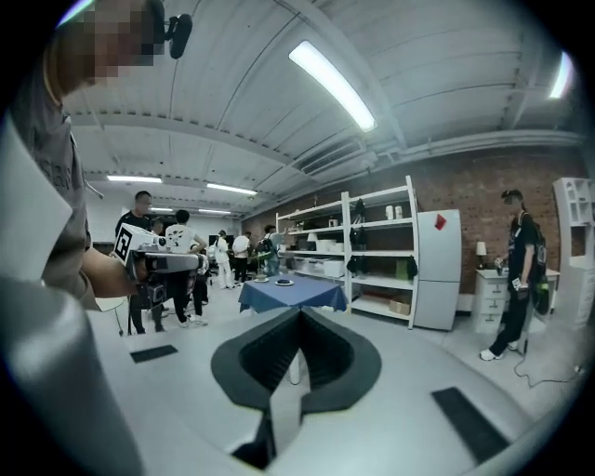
Distance between the blue table located at (293, 292) and point (363, 121) please

1.89 meters

Which one's nearer, the blue table located at (293, 292) or point (246, 173)?

The blue table located at (293, 292)

Which is the more distant of point (215, 231) and point (198, 154)?

Point (215, 231)

Which one is more distant from the lens: point (363, 121) or point (403, 165)?

Point (403, 165)

Where along the depth axis is point (335, 247), counting from the camera?

2.32 meters

